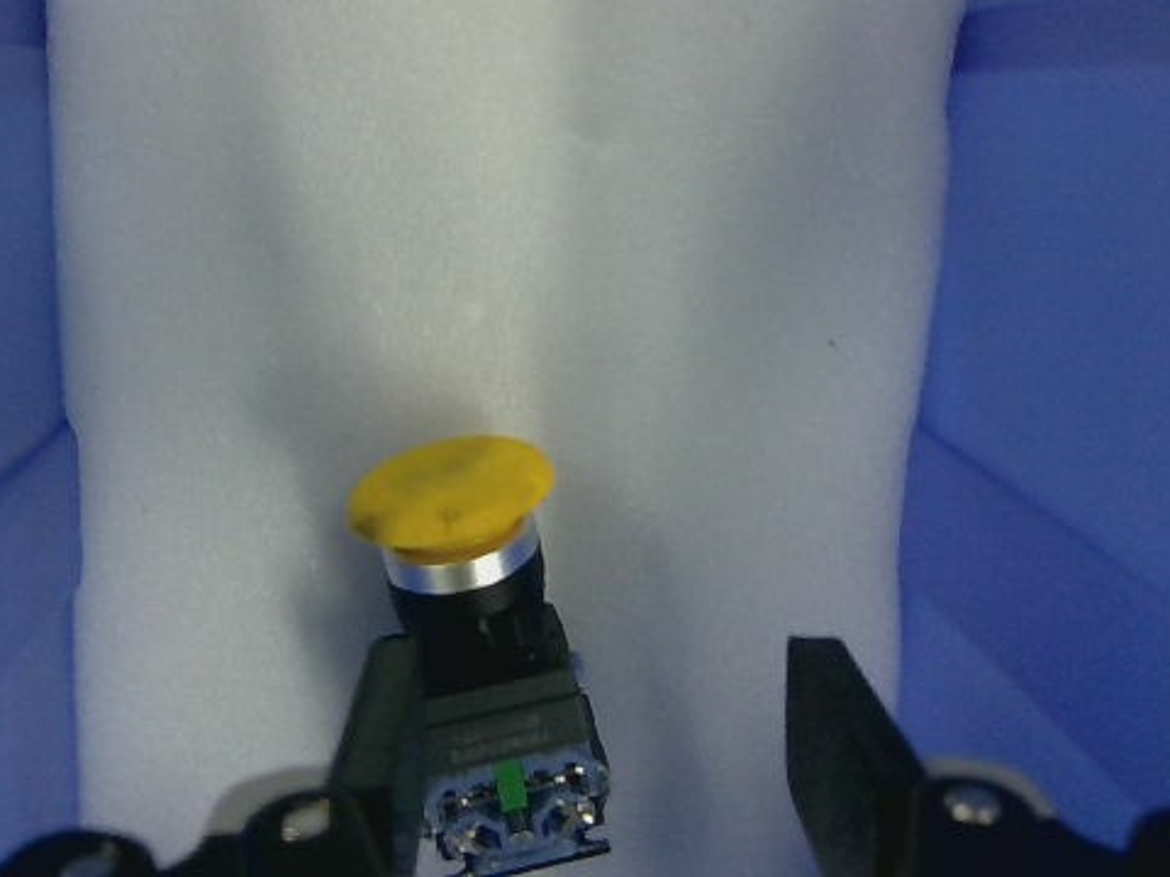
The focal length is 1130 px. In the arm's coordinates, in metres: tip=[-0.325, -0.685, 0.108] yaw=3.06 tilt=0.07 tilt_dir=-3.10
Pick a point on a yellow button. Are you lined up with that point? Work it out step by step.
Yellow button: at (447, 500)
Spot straight below the gripper: (550, 530)
Error right in the image ≈ -0.021 m
Error up in the image ≈ 0.015 m
Image right, in the arm's axes = (cos(yaw), sin(yaw)) = (cos(3.06), sin(3.06)) = (-0.997, 0.082)
Image up, in the arm's axes = (-sin(yaw), cos(yaw)) = (-0.082, -0.997)
Move = error right × image right + error up × image up = -0.021 × (-0.997, 0.082) + 0.015 × (-0.082, -0.997) = (0.020, -0.017) m
Target = tip + move = (-0.325, -0.685) + (0.020, -0.017) = (-0.305, -0.702) m
Distance to move = √(0.020² + (-0.017)²) = 0.026 m
Lined up (within 0.02 m)? 0.026 ≥ 0.02, so no
